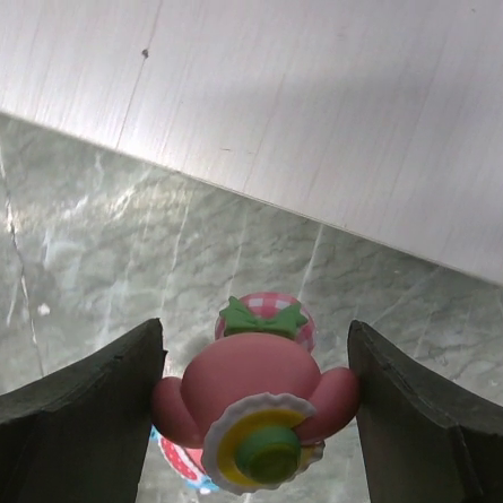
How much is the width of the pink toy seen at (253, 401)? Answer in mm. No need to be exact. Write numbers in words.

forty-one millimetres

How far is the green bow seen at (240, 321) to the pink toy seen at (253, 401)? Answer in mm. No need to be exact. Write numbers in words.

forty-one millimetres

Estimate how far from the lens the green bow is. Answer in mm. No need to be exact. Write numbers in words.

one hundred forty-two millimetres

How far is the pink toy seen at (253, 401) from where the picture was taken? Answer in mm. No need to be exact. Write numbers in words.

one hundred three millimetres

